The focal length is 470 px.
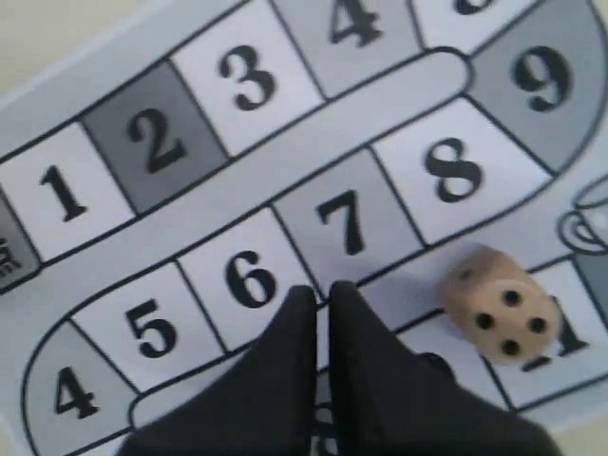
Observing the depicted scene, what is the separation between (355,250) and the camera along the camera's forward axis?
7.29 inches

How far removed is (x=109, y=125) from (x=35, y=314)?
88 millimetres

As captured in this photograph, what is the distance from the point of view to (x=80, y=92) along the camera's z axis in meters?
0.191

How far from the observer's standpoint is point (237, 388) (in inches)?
2.77

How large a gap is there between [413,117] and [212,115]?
0.258 feet

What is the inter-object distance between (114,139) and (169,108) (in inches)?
1.04

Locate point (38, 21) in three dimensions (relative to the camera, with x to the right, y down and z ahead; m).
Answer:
(-0.106, -0.076, 0.190)

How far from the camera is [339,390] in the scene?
104 millimetres

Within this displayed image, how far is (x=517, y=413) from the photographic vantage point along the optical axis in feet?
0.601

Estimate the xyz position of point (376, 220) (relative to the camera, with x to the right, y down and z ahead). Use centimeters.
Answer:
(2.9, 0.5, 18.3)

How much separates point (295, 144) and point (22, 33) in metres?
0.120

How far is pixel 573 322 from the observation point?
0.178 metres

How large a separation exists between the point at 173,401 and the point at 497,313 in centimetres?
13.5

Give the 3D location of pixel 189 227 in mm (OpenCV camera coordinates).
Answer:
(-46, 7, 192)

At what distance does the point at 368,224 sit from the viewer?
0.184 m

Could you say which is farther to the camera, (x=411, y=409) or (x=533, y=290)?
(x=533, y=290)

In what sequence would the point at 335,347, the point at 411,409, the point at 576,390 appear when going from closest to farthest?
the point at 411,409 → the point at 335,347 → the point at 576,390

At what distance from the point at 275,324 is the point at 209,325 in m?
0.108

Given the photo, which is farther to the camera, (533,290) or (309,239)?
(309,239)

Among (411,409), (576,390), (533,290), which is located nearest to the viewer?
(411,409)

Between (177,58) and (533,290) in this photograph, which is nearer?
(533,290)

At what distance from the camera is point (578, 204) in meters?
0.174

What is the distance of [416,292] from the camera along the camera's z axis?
184mm
